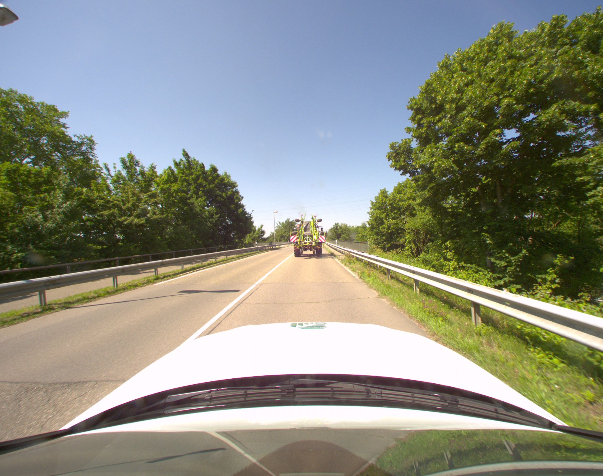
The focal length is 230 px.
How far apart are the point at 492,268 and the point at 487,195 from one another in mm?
3765

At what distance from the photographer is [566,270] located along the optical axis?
28.2 feet

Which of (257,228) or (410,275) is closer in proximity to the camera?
(410,275)

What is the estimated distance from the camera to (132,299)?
582cm

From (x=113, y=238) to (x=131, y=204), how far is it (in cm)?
233

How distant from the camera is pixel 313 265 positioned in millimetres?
12266

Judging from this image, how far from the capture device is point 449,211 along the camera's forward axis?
11.5m

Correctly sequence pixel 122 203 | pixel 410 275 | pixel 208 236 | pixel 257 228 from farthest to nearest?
pixel 257 228
pixel 208 236
pixel 122 203
pixel 410 275

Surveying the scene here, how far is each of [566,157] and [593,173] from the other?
0.68 meters

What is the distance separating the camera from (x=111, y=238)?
13.9 m

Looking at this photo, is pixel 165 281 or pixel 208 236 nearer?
pixel 165 281

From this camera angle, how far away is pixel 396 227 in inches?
650

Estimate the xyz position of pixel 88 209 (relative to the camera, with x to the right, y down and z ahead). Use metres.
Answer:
(-13.63, -1.70, 14.18)

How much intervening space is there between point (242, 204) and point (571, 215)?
31.4 metres

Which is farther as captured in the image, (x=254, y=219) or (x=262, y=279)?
(x=254, y=219)

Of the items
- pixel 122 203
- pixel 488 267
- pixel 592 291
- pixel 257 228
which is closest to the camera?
pixel 488 267

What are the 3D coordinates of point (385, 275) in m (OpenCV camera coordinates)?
(2.78, 1.32, 7.86)

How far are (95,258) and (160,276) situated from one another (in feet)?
23.2

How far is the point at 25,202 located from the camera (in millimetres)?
11171

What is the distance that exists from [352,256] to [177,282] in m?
9.03

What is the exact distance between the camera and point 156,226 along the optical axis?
16.4m

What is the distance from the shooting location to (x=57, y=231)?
1059 cm

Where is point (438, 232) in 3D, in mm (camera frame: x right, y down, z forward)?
(7984, -268, 13578)
